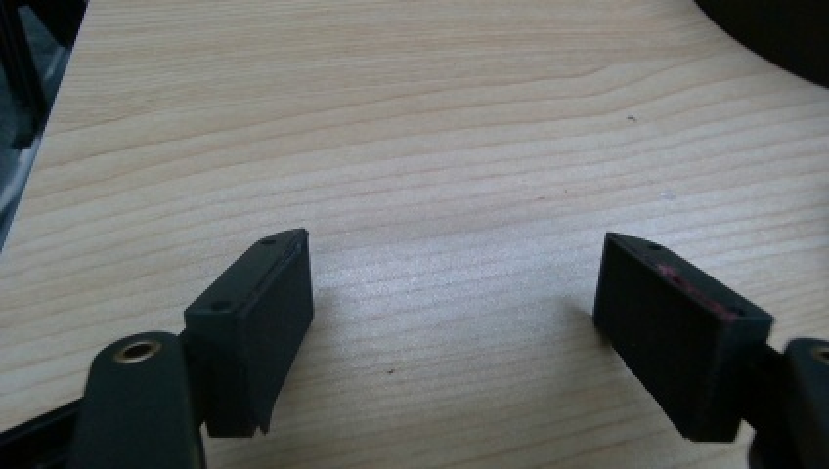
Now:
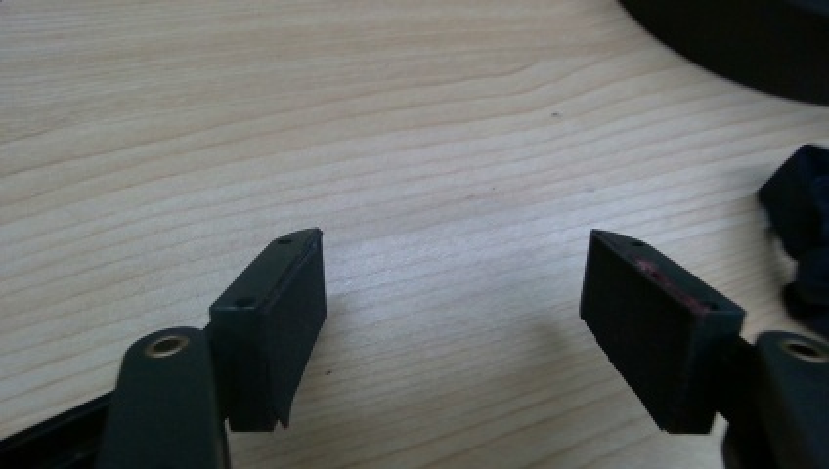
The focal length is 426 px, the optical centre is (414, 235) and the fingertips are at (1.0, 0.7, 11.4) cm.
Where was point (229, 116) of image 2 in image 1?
[296, 108]
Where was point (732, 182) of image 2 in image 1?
out of view
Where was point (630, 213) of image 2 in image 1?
[716, 224]
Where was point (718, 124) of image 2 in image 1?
[815, 133]
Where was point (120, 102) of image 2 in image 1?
[193, 92]
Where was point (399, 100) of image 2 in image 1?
[467, 98]
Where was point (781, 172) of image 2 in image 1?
out of view
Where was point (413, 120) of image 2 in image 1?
[481, 118]
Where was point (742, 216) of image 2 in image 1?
out of view
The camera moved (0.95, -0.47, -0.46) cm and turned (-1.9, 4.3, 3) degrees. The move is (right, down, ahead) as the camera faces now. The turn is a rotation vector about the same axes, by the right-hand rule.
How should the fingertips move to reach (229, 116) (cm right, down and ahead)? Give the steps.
In image 1: (296, 108)
Lens distortion: small
With the camera's turn undone = (296, 108) rotated by (1.9, -4.3, -3) degrees = (252, 97)
Disparity in x = 252 - 229 = 23 px
Pixels from centre = 252 - 414 = -162 px
Depth = (focal length * move right - pixels from centre * move ahead) / disparity = (426 * 0.95 - (-162) * (-0.46)) / 23 = (404.7 - 74.52) / 23 = 330.18 / 23 = 14.4 cm
Right of the camera = (x - centre x) * depth / focal length = (229 - 414) * 14.4 / 426 = -6.3 cm
Down from the camera = (y - centre y) * depth / focal length = (116 - 235) * 14.4 / 426 = -4.0 cm
From the fingertips = (right, down, depth) - fingertips = (-6.3, -4.0, 14.4) - (1.0, 0.7, 11.4) = (-7.3, -4.7, 3.0) cm
Between the fingers? no
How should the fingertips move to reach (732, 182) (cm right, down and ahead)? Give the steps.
In image 1: out of view, so can't triangulate
Depth by eye: about 13.6 cm
Right of the camera = (x - centre x) * depth / focal length = (732 - 414) * 13.6 / 426 = 10.2 cm
Down from the camera = (y - centre y) * depth / focal length = (182 - 235) * 13.6 / 426 = -1.7 cm
From the fingertips = (right, down, depth) - fingertips = (10.2, -1.7, 13.6) - (1.0, 0.7, 11.4) = (9.2, -2.4, 2.2) cm
Between the fingers? no
